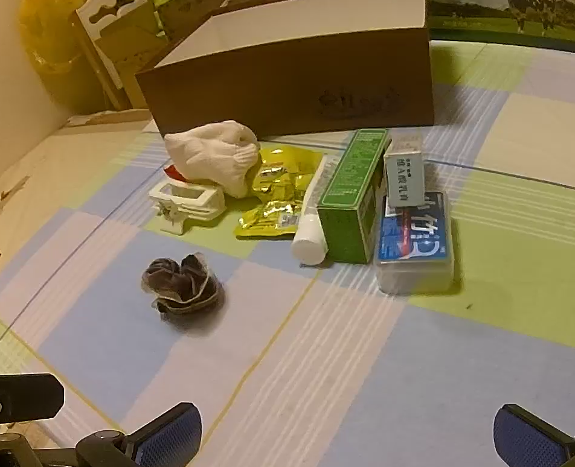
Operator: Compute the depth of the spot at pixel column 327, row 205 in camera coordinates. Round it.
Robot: Depth: 32 centimeters.
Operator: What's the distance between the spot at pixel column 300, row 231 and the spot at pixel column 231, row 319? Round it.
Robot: That's roughly 8 centimeters.
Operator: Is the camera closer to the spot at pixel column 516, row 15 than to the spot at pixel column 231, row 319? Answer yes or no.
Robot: No
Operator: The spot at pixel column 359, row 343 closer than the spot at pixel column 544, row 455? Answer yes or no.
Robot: No
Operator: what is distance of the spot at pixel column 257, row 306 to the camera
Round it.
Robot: Its depth is about 34 centimeters.
